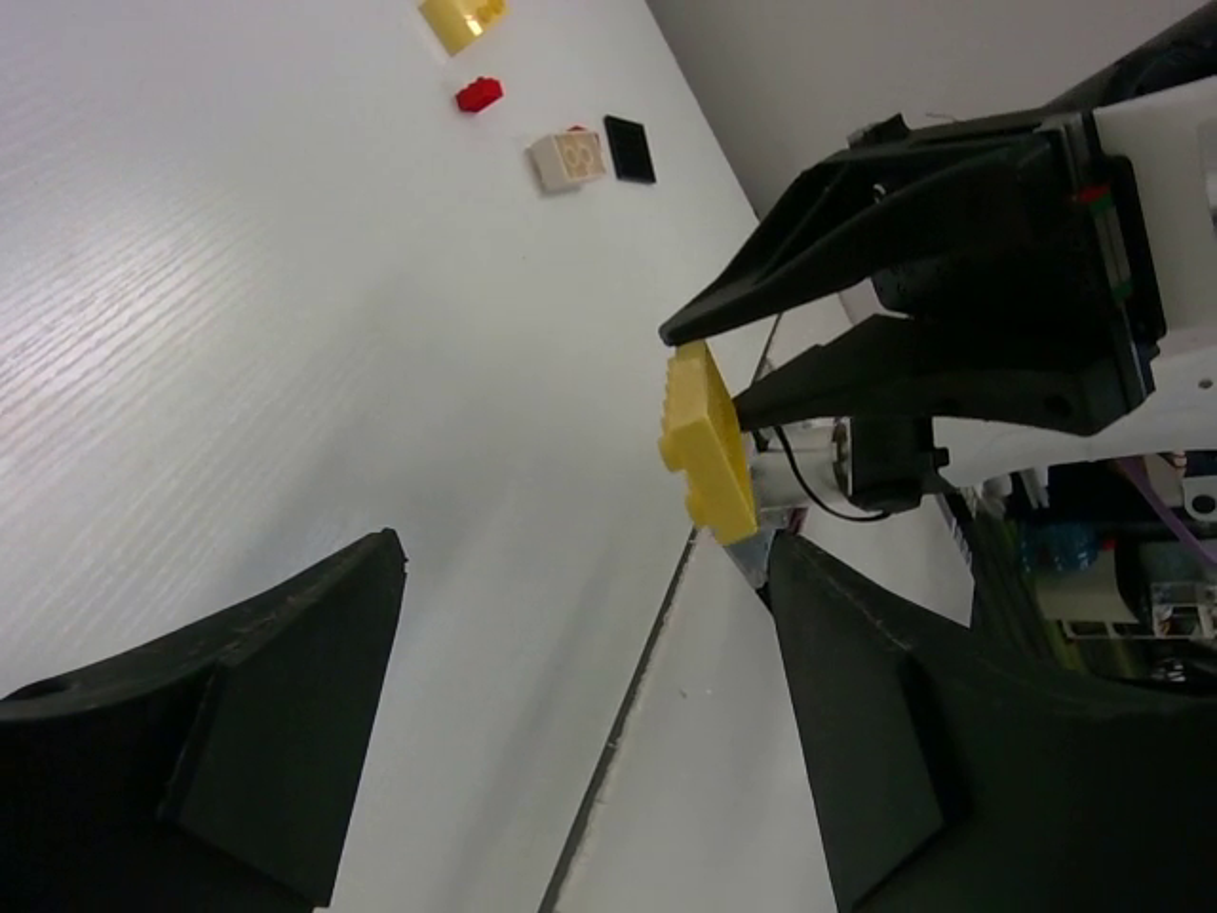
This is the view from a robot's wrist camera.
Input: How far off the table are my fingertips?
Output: Approximately 21.8 centimetres.
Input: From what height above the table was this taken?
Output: Approximately 31.8 centimetres.
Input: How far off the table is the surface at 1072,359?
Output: Approximately 29.4 centimetres.
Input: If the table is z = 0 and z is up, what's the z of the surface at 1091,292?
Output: Approximately 30.1 centimetres.
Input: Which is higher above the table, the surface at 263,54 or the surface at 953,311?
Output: The surface at 953,311.
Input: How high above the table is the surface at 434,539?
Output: Approximately 0.0 centimetres.
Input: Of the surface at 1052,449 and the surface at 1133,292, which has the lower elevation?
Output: The surface at 1052,449.
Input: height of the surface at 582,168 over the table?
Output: Approximately 2.2 centimetres.
